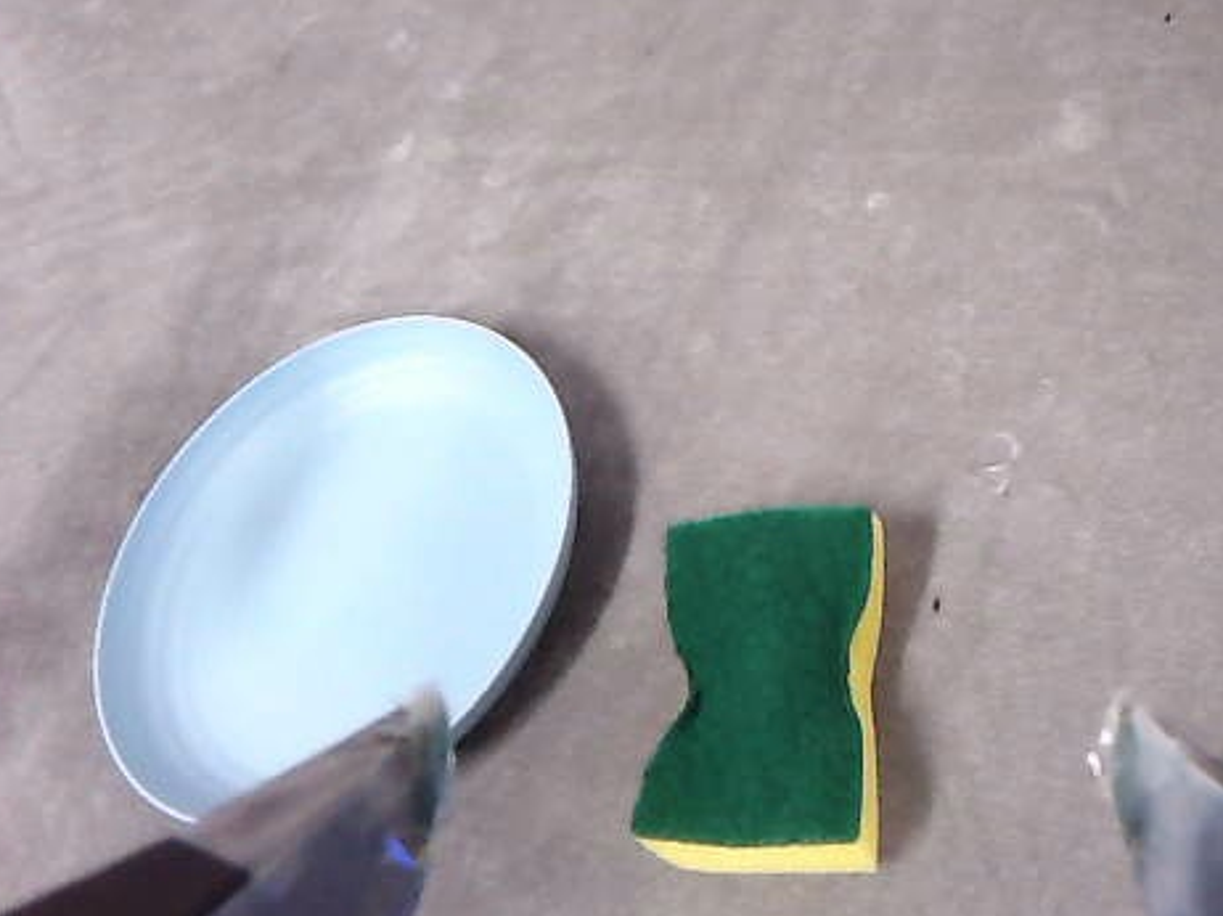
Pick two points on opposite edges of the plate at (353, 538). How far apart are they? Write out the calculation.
True size ≈ 18.7 cm
Edges: (98, 627), (573, 478)
Size in pixels = √((573 − 98)² + (627 − 478)²) = 498 px
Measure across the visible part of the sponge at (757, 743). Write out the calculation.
True size ≈ 10.3 cm
Edges: (755, 872), (762, 512)
Size in pixels = √((762 − 755)² + (872 − 512)²) = 360 px
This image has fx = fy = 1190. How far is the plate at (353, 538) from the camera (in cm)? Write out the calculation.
Distance = focal length × true size ÷ size in pixels = 1190 × 18.7 ÷ 498 = 44.7 cm
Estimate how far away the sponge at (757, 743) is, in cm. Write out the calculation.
Distance = focal length × true size ÷ size in pixels = 1190 × 10.3 ÷ 360 = 34.0 cm
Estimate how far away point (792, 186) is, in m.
0.467
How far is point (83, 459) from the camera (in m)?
0.550
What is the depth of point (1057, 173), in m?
0.423
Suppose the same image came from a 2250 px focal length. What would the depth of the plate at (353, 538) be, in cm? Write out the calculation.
Distance = focal length × true size ÷ size in pixels = 2250 × 18.7 ÷ 498 = 84.5 cm
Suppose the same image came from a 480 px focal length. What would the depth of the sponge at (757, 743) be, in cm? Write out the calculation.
Distance = focal length × true size ÷ size in pixels = 480 × 10.3 ÷ 360 = 13.7 cm
